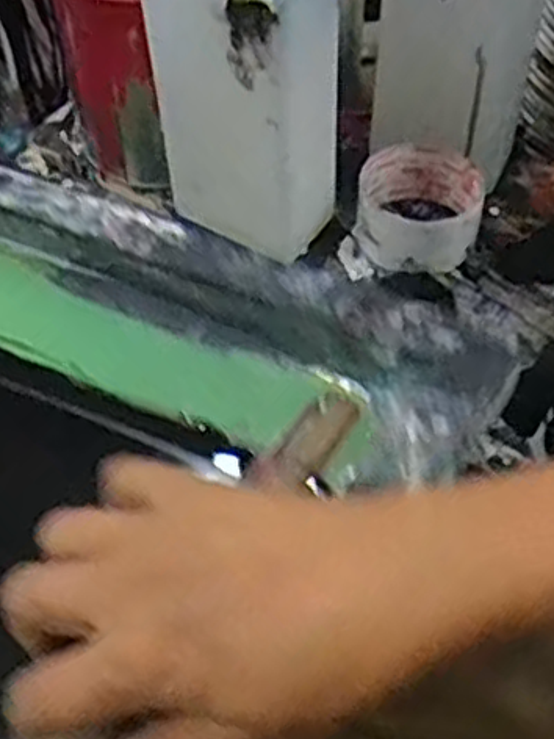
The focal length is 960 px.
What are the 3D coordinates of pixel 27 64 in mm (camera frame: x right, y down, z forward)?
(-178, -217, 718)

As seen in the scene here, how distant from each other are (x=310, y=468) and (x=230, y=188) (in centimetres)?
28.6

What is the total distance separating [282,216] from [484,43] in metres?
0.17

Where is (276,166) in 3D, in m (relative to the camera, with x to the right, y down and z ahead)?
(0.000, -0.119, 0.572)

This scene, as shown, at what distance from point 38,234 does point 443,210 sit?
0.27m

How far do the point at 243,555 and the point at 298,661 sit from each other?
0.122 feet

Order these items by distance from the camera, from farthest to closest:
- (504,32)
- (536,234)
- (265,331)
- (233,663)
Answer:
(536,234) → (504,32) → (265,331) → (233,663)

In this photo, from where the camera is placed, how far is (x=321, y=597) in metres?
0.29

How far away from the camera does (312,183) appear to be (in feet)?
2.00

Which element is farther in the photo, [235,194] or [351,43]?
[351,43]

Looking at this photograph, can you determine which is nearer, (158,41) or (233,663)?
(233,663)

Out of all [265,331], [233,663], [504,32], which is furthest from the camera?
[504,32]

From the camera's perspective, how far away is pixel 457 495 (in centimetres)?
30.9

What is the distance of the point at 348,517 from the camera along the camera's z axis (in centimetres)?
30.7

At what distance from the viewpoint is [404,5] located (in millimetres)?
597

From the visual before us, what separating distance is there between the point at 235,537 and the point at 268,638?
0.04 metres

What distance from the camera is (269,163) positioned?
57.2 cm

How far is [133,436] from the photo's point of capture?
49.5 cm

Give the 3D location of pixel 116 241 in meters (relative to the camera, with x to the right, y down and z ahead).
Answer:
(-0.091, -0.072, 0.561)

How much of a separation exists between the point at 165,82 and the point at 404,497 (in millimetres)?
353

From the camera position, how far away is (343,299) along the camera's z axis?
0.49 m

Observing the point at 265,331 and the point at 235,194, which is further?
the point at 235,194

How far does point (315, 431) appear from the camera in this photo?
0.38 metres
